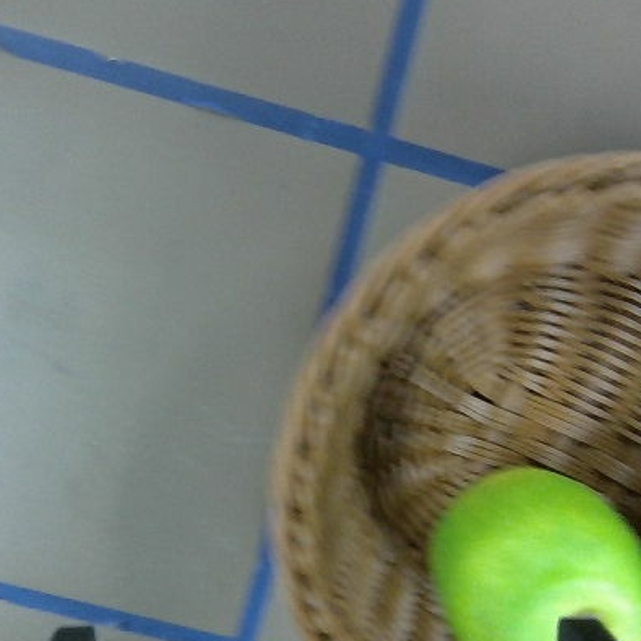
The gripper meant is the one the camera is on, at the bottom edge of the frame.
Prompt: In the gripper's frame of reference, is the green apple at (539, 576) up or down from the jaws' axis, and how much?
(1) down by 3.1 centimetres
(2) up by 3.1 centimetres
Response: (1) down by 3.1 centimetres

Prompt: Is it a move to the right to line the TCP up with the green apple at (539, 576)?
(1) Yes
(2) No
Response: (1) Yes

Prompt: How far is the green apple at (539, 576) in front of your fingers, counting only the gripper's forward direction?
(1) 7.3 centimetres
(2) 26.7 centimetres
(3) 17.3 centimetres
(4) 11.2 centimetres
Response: (4) 11.2 centimetres

